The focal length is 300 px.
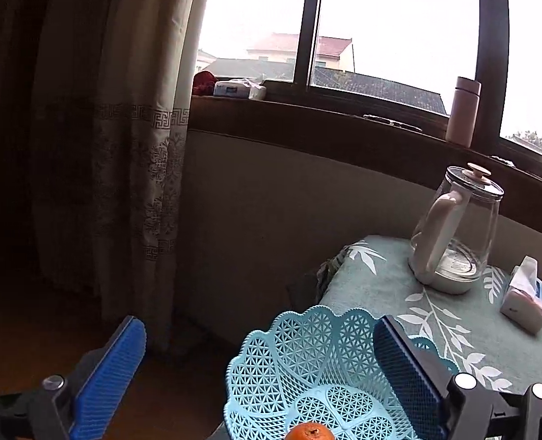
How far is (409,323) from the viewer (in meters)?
0.350

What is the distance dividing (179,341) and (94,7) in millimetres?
1364

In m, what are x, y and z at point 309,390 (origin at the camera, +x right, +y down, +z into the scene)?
(0.037, 0.157, 0.246)

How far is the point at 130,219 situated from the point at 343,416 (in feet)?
2.931

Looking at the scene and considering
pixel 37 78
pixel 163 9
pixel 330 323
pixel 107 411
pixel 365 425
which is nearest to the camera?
pixel 107 411

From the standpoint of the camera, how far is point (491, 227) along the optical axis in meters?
0.405

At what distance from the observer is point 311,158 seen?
0.743 meters

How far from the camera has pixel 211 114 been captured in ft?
2.764

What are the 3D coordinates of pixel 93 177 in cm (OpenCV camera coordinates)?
(-58.1, -14.7, 86.7)

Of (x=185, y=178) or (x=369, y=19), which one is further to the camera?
(x=185, y=178)

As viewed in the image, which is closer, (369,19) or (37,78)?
(369,19)

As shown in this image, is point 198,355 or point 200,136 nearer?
point 200,136

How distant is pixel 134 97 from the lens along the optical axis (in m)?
0.794

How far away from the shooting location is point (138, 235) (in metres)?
0.897

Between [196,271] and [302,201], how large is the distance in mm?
484

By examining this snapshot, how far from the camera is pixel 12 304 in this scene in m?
1.032

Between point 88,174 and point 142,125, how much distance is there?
1.266ft

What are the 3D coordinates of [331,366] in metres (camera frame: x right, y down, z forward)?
(0.061, 0.143, 0.269)

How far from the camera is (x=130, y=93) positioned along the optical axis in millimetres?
793

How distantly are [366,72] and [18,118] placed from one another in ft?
4.547

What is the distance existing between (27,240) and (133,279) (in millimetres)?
738

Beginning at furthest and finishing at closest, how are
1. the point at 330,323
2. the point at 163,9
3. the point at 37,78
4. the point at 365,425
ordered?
1. the point at 37,78
2. the point at 163,9
3. the point at 330,323
4. the point at 365,425

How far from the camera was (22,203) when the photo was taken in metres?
1.078
